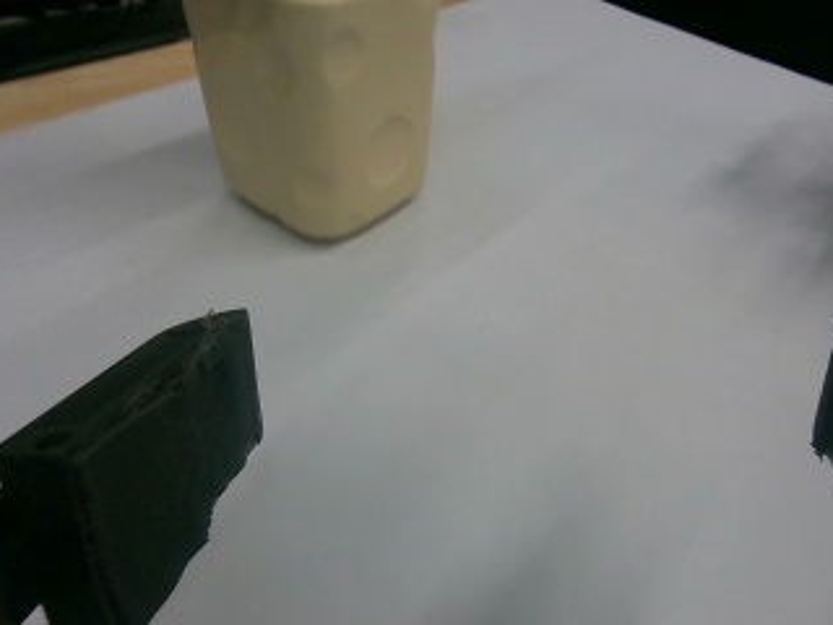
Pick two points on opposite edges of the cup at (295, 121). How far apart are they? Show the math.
True size ≈ 9.8 cm
Edge pixels: (209, 121), (430, 121)
Apparent size = 430 − 209 = 221 px
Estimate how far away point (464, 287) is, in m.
0.260
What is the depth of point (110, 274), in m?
0.237
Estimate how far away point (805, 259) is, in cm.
31.3
